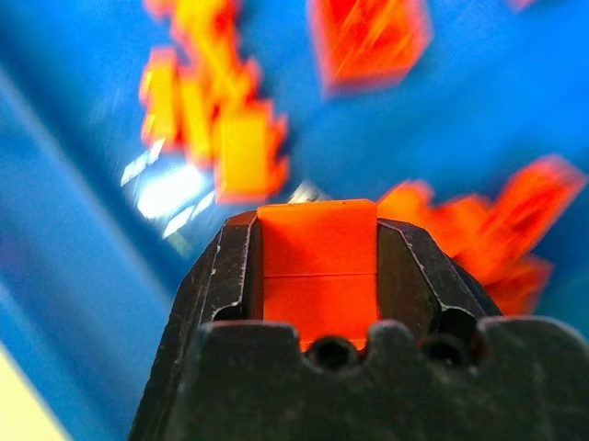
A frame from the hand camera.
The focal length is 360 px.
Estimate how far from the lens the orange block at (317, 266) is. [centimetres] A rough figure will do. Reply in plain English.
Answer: About 10 cm from the camera.
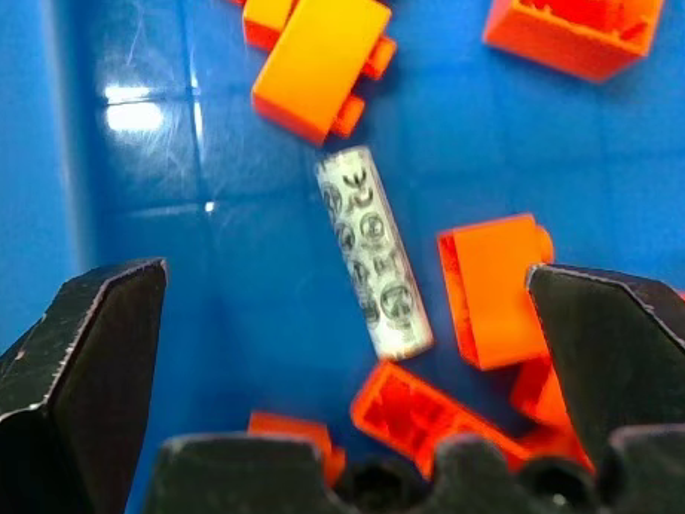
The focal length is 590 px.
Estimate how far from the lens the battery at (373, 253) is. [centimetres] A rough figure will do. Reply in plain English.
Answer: About 13 cm from the camera.
